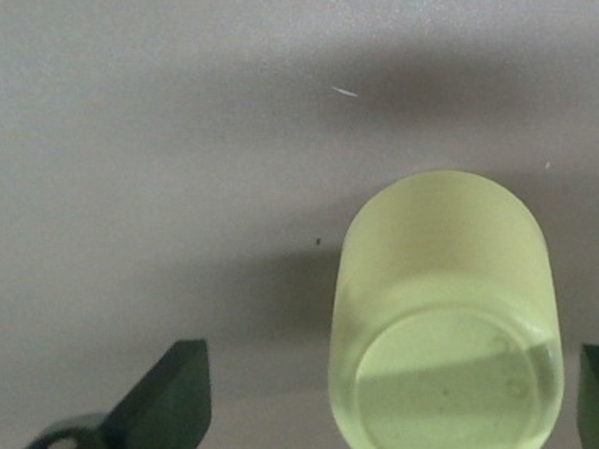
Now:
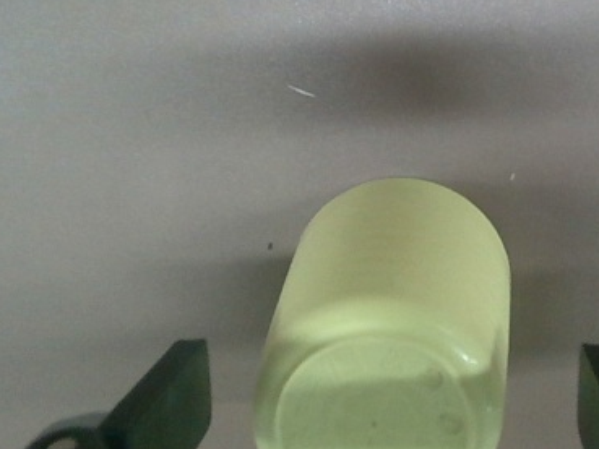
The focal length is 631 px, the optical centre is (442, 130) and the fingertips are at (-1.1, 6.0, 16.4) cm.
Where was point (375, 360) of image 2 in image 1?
[445, 331]
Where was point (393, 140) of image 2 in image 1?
[433, 135]
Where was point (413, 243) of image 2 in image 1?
[467, 227]
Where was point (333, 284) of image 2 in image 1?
[400, 264]
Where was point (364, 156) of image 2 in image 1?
[406, 152]
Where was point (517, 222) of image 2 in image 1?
[553, 211]
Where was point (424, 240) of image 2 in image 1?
[477, 224]
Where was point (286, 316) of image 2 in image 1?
[355, 296]
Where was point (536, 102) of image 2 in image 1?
[568, 94]
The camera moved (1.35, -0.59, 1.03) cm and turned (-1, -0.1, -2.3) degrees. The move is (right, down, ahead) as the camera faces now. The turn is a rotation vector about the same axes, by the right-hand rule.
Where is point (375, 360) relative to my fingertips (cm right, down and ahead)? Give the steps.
In image 1: (445, 331)
Lens distortion: small
With the camera's turn undone = (445, 331) rotated by (1, 0.1, 2.3) degrees = (438, 319)
Parallax in x = 438 - 375 = 63 px
Pixels from centre = 438 - 442 = -4 px
Depth = (focal length · move right - pixels from centre · move ahead) / parallax = (631 · 1.35 - (-4) · 1.03) / 63 = (851.85 - (-4.12)) / 63 = 855.97 / 63 = 13.6 cm
Right of the camera = (x - centre x) · depth / focal length = (375 - 442) · 13.6 / 631 = -1.4 cm
Down from the camera = (y - centre y) · depth / focal length = (360 - 130) · 13.6 / 631 = 5.0 cm
From the fingertips = (right, down, depth) - fingertips = (-1.4, 5.0, 13.6) - (-1.1, 6.0, 16.4) = (-0.3, -1.0, -2.8) cm
Between the fingers? maybe
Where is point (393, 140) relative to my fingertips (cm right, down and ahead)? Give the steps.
In image 1: (433, 135)
Lens distortion: small
With the camera's turn undone = (433, 135) rotated by (1, 0.1, 2.3) degrees = (434, 124)
Parallax in x = 434 - 393 = 41 px
Pixels from centre = 434 - 442 = -8 px
Depth = (focal length · move right - pixels from centre · move ahead) / parallax = (631 · 1.35 - (-8) · 1.03) / 41 = (851.85 - (-8.24)) / 41 = 860.09 / 41 = 21.0 cm
Right of the camera = (x - centre x) · depth / focal length = (393 - 442) · 21.0 / 631 = -1.6 cm
Down from the camera = (y - centre y) · depth / focal length = (140 - 130) · 21.0 / 631 = 0.3 cm
From the fingertips = (right, down, depth) - fingertips = (-1.6, 0.3, 21.0) - (-1.1, 6.0, 16.4) = (-0.5, -5.7, 4.6) cm
Between the fingers? no
